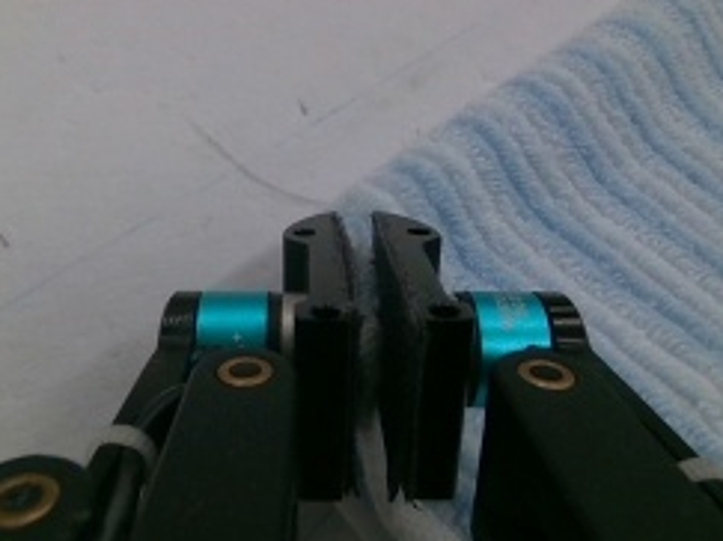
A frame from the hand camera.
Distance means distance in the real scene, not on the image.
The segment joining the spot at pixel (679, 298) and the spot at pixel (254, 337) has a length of 0.080 m.
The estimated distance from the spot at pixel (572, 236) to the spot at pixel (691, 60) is 0.076 m.
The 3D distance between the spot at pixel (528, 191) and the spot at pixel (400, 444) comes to 0.063 m.
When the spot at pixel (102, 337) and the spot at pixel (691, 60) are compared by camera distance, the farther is the spot at pixel (691, 60).
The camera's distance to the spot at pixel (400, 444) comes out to 0.084 m.
